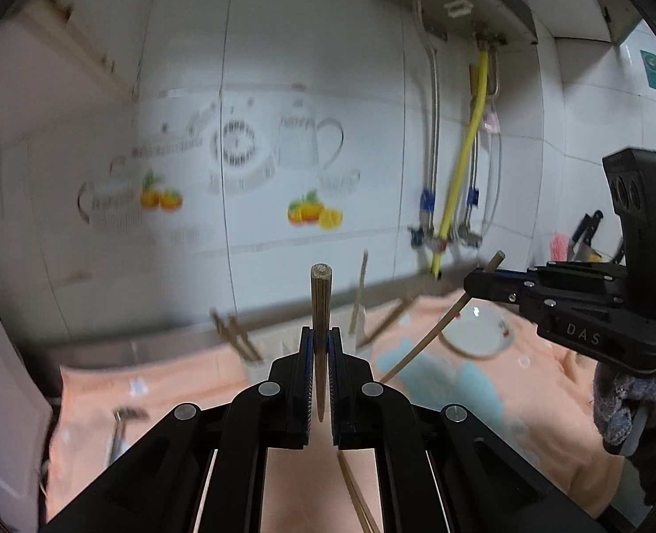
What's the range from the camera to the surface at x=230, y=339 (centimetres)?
25.0 centimeters
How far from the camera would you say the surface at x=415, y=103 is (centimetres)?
44.4 centimeters
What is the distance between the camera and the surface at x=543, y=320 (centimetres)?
10.5 centimeters
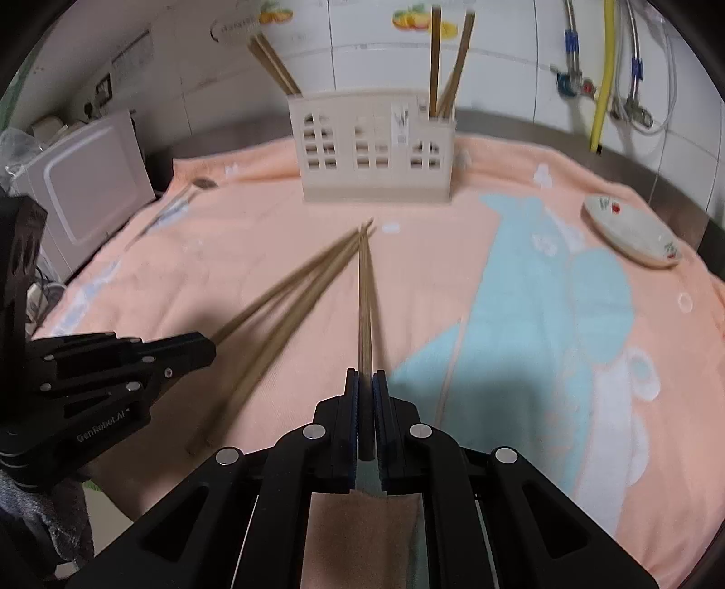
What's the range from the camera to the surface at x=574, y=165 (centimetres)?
31.0 centimeters
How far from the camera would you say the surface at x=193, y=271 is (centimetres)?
25.0 centimeters
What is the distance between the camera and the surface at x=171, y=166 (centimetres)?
45.7 centimeters
